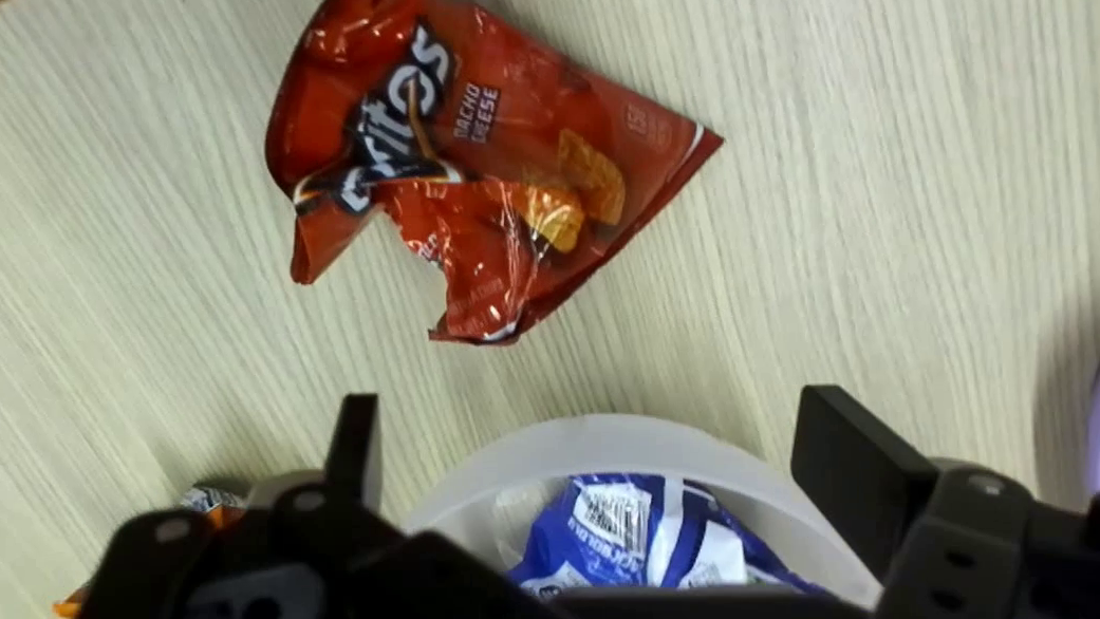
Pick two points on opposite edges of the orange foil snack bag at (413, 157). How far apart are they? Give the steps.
True span ~ 11.7 cm
Edge pixels: (281, 87), (606, 260)
Apparent span = sqrt((606 - 281)**2 + (260 - 87)**2) = 368 px
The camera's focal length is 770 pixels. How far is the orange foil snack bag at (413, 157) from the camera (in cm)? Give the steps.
Distance from the camera = focal length * true span / apparent span = 770 * 11.7 / 368 = 24.5 cm
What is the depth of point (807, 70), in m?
0.27
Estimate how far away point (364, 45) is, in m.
0.24
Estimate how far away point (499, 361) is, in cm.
33.9
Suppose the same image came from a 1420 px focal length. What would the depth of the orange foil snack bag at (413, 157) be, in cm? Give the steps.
Distance from the camera = focal length * true span / apparent span = 1420 * 11.7 / 368 = 45.1 cm
